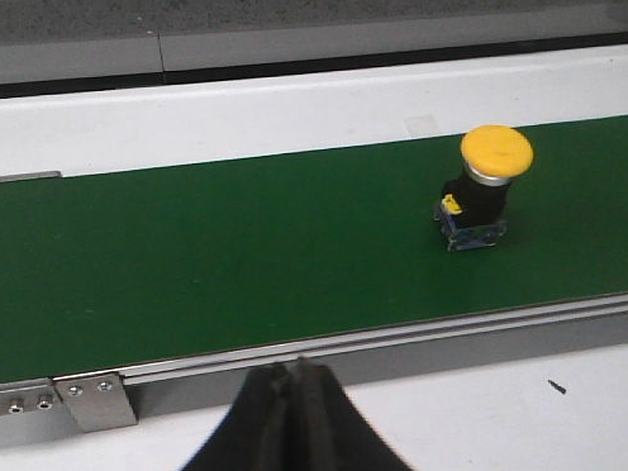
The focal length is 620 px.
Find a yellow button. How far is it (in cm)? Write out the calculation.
Location: (496, 150)
Edges: (461, 151), (532, 151)
Size in pixels = 532 - 461 = 71 px
Real size ≈ 3.8 cm
Depth = focal length * real size / size in pixels = 620 * 3.8 / 71 = 33.2 cm
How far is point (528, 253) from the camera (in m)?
0.39
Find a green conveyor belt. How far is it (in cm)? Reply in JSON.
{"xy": [77, 274], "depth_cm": 37.5}
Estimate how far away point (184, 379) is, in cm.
41.5
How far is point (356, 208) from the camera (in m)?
0.41
